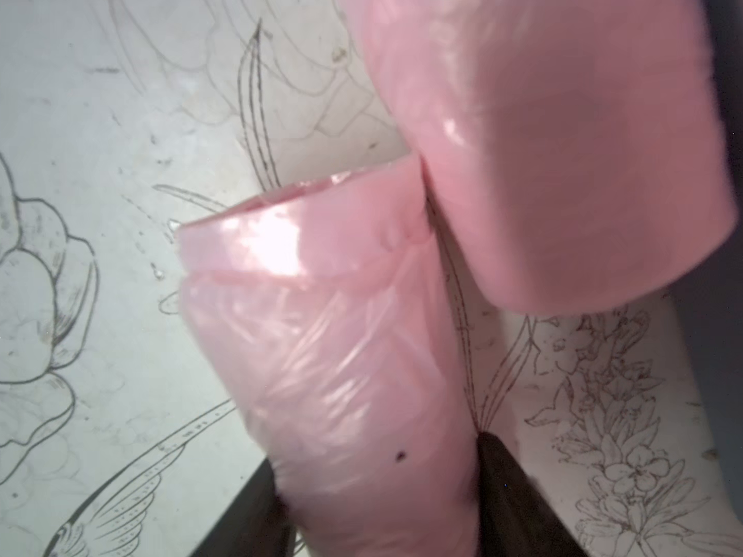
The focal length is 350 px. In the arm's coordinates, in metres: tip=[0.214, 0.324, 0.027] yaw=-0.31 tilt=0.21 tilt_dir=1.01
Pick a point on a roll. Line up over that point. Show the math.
Roll: pixel (538, 65)
Where the gripper would land: (388, 405)
Error right in the picture ≈ 0.018 m
Error up in the picture ≈ 0.085 m
Picture right, in the arm's axes = (cos(yaw), sin(yaw)) = (cos(-0.31), sin(-0.31)) = (0.952, -0.305)
Picture up, in the arm's axes = (-sin(yaw), cos(yaw)) = (0.305, 0.952)
Move = error right * picture right + error up * picture up = 0.018 * (0.952, -0.305) + 0.085 * (0.305, 0.952) = (0.043, 0.075) m
New position = tip + move = (0.214, 0.324) + (0.043, 0.075) = (0.257, 0.399) m
Length of the move = sqrt(0.043^2 + 0.075^2) = 0.086 m
Lined up to begin with (within 0.02 m)? 0.086 >= 0.02, so no
